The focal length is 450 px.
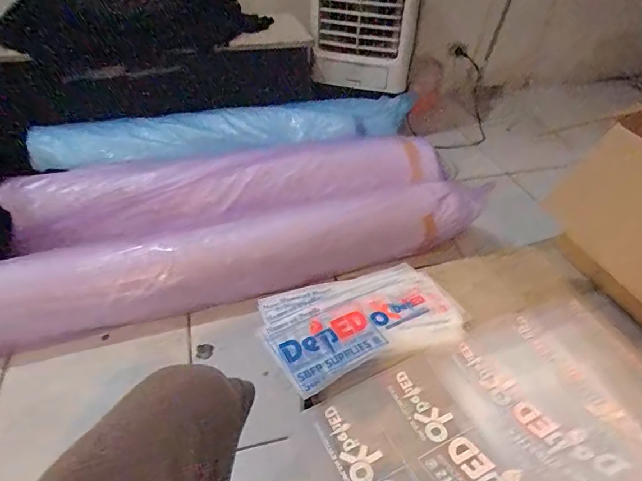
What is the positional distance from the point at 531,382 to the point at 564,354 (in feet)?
0.272

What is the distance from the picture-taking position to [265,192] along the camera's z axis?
1268 millimetres

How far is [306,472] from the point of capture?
820 mm

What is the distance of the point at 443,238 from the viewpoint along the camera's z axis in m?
1.296

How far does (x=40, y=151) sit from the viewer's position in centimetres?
125.5

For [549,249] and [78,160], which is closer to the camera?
[549,249]

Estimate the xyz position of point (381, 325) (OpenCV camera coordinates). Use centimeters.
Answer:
(8.3, 11.5, 61.0)

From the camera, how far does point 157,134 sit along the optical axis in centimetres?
132.2

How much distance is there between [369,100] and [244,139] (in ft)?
1.608

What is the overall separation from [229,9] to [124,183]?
0.687 meters

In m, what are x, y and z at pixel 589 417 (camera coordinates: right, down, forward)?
(0.321, 0.212, 0.537)

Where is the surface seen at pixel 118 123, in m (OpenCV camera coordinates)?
(-0.572, -0.332, 1.270)

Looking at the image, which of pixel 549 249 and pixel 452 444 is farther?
pixel 549 249

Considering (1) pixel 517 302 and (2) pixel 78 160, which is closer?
(1) pixel 517 302

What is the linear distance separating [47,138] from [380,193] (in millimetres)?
914

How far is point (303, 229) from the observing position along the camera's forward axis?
112.4 cm

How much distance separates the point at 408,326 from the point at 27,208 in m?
0.990

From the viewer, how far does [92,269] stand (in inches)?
39.29

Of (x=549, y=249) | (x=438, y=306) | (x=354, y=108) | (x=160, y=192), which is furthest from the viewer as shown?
(x=354, y=108)

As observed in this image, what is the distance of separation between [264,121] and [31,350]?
35.72 inches

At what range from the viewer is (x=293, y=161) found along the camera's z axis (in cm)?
139.7

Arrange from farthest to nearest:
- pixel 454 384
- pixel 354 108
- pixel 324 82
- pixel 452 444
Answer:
pixel 324 82 → pixel 354 108 → pixel 454 384 → pixel 452 444

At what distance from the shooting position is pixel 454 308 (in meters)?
0.655
